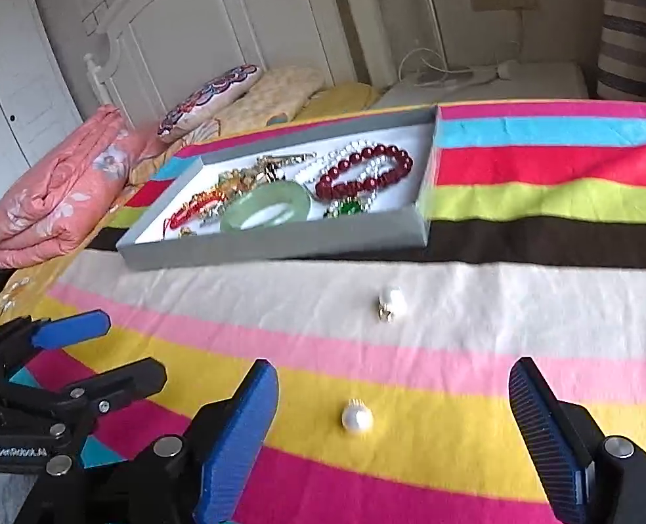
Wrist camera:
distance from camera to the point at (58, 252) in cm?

107.1 cm

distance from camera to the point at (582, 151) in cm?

27.2 cm

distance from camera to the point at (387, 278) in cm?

24.2 cm

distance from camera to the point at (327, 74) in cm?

120.3 cm

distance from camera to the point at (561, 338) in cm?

16.5 cm

